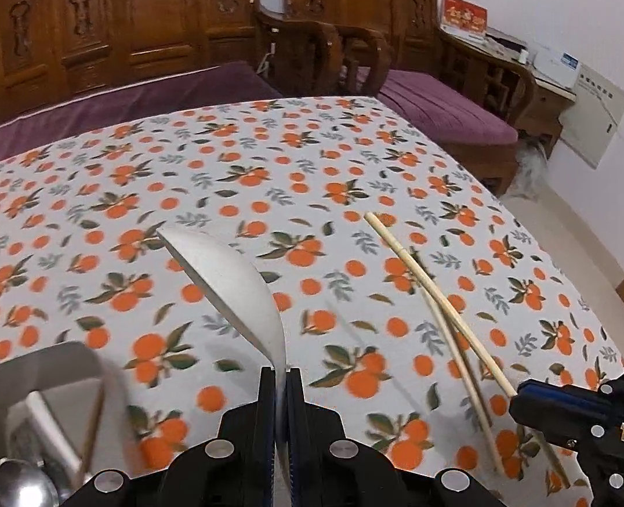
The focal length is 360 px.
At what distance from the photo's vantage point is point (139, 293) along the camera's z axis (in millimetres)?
296

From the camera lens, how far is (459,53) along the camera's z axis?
1243 millimetres

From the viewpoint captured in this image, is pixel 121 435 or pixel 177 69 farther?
pixel 177 69

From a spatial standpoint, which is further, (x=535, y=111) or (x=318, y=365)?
(x=535, y=111)

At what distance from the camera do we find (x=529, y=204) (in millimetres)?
1553

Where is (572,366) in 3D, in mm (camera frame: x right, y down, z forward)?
(296, 115, 307)

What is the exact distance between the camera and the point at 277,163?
0.471 meters

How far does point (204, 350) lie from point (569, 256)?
5.417ft

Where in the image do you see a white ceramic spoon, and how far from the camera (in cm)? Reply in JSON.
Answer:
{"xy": [232, 290], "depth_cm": 11.0}

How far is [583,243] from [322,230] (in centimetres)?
169.1

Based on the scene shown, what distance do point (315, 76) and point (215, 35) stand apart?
51.2 cm

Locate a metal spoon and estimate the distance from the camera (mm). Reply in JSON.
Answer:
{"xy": [26, 491], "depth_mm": 134}

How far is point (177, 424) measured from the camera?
0.223m

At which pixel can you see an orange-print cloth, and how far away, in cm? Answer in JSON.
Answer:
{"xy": [340, 157], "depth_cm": 50.6}

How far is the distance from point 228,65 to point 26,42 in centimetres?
71.8

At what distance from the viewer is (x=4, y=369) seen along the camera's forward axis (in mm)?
176

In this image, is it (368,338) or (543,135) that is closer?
(368,338)

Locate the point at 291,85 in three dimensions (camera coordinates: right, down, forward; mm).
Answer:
(-46, -463, 904)

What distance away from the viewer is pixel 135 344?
0.858ft

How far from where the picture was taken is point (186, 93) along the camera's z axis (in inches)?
35.69
